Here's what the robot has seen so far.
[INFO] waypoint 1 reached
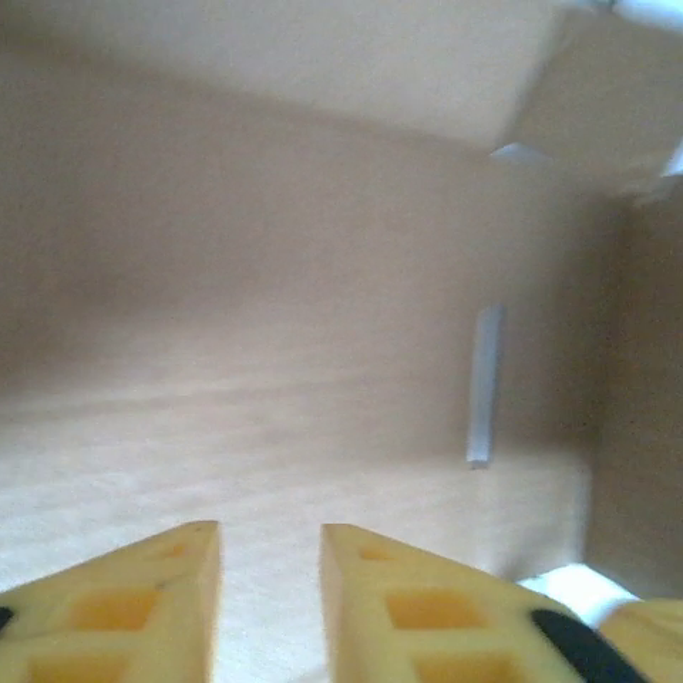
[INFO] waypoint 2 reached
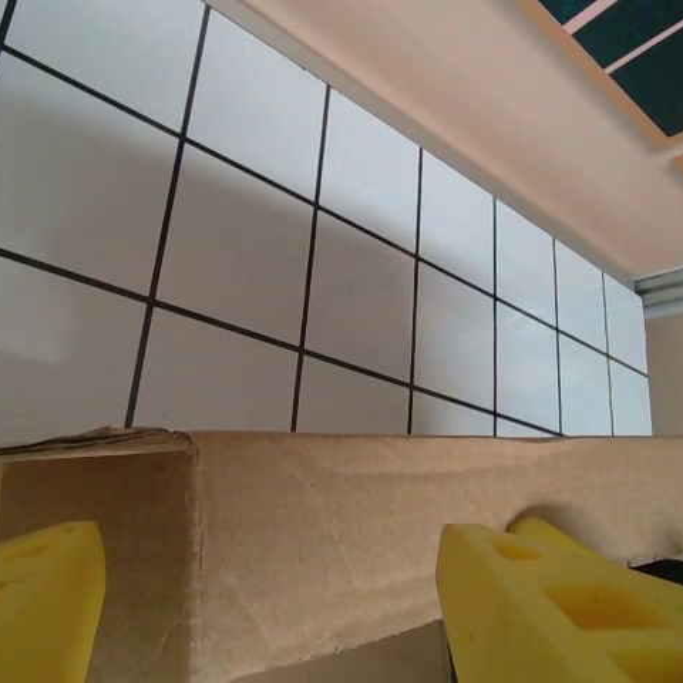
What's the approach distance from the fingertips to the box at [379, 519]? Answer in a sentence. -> Only counting the approach direction, the box at [379, 519] is forward of the fingertip plane by 3.4 cm.
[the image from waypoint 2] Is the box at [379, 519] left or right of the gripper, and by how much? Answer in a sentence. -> The lateral shift required before the jaws line up with the box at [379, 519] is 2.7 cm right.
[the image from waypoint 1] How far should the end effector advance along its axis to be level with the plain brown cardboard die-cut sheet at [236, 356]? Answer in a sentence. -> The approach-axis offset between the TCP and the plain brown cardboard die-cut sheet at [236, 356] is 5.9 cm.
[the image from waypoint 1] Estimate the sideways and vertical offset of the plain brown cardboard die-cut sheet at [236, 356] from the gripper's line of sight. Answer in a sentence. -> Lining up the fingers on the plain brown cardboard die-cut sheet at [236, 356] means moving them 0.8 cm left and 0.6 cm up.
